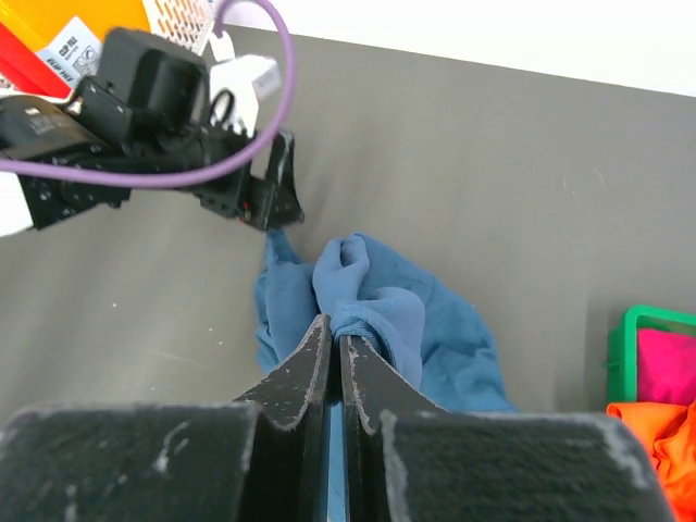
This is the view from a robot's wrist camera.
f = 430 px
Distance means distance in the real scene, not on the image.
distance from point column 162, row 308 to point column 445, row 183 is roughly 39.9 cm
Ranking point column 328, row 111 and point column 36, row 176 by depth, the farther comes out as point column 328, row 111.
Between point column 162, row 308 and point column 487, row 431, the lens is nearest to point column 487, row 431.
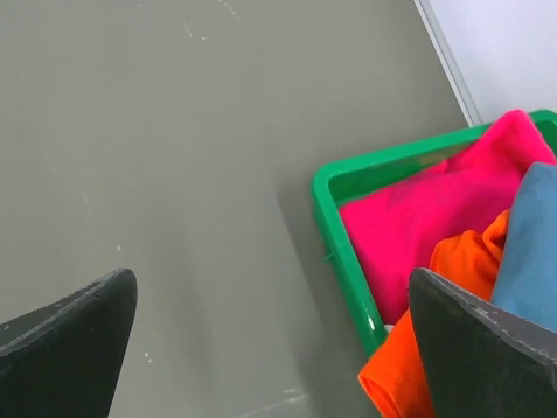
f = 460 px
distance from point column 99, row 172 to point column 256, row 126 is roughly 13.9 cm
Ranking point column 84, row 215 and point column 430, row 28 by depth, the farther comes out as point column 430, row 28.
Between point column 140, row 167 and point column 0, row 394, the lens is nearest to point column 0, row 394.
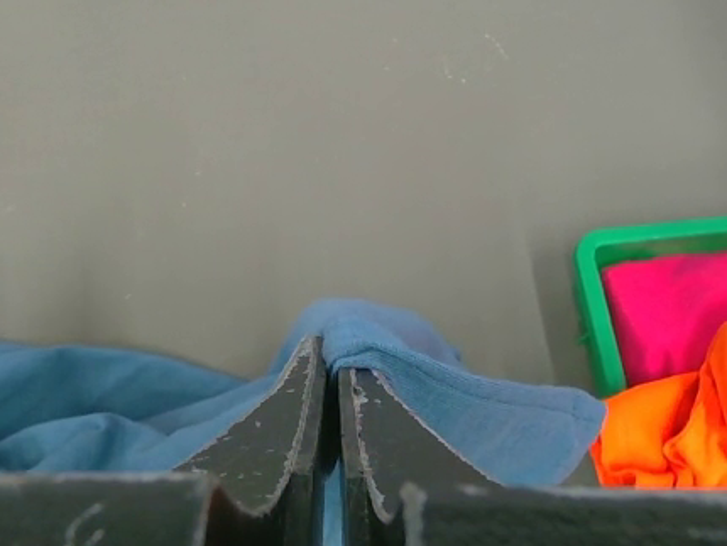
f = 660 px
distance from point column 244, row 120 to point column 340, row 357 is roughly 42.8 cm
